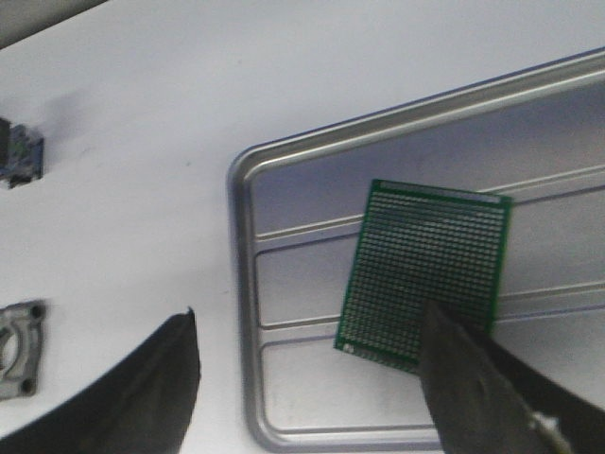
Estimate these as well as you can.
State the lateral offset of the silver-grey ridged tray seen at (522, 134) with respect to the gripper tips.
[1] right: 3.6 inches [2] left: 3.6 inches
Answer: 1
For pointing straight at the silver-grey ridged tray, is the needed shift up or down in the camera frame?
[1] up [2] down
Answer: 1
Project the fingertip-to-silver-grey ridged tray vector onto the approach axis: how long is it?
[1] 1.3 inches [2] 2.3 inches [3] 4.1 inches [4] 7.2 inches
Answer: 3
